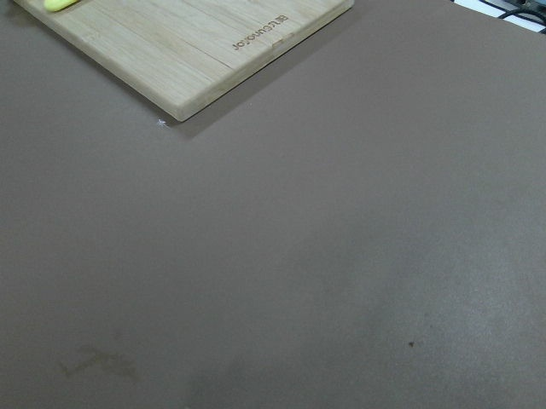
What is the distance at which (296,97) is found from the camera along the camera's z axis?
1.123ft

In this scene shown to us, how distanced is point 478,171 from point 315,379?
0.19 metres

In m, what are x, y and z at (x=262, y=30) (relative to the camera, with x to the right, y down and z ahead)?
(-0.011, -0.164, 0.374)

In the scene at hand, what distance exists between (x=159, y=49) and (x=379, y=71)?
201 millimetres

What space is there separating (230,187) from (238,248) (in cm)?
5.2

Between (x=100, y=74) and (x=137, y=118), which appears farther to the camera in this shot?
(x=100, y=74)

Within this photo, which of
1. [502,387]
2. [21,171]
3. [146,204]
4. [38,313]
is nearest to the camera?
[502,387]

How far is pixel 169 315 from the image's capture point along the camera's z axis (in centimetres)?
23.5

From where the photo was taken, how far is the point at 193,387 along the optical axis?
0.21 metres

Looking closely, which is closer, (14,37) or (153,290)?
(153,290)

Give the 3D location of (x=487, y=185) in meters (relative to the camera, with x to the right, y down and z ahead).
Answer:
(0.153, -0.013, 0.282)

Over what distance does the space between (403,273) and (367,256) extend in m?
0.02

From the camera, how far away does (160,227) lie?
0.886 feet

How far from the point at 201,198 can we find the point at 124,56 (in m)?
0.17

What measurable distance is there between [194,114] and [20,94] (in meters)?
0.17

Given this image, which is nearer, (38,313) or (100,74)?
(38,313)

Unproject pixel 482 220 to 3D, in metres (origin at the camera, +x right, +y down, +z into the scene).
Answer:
(0.140, 0.011, 0.266)

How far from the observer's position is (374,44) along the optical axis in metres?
0.38

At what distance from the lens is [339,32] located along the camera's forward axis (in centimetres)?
39.7

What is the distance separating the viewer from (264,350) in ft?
0.73

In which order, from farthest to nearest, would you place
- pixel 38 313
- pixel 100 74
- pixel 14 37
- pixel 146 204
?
pixel 14 37 > pixel 100 74 > pixel 146 204 > pixel 38 313

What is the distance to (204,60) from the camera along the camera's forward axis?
35.0 cm

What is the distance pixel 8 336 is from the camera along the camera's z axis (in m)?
0.23
